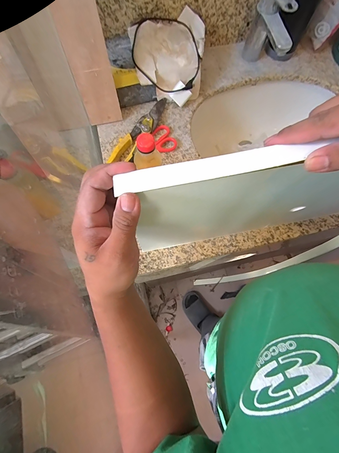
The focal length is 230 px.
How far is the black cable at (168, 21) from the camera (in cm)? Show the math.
Edge pixels: (166, 18), (166, 93)
Physical span ≈ 18.0 cm
Span in pixels = 93 − 18 = 75 px
Depth = focal length × physical span / span in pixels = 230 × 18.0 / 75 = 55.2 cm
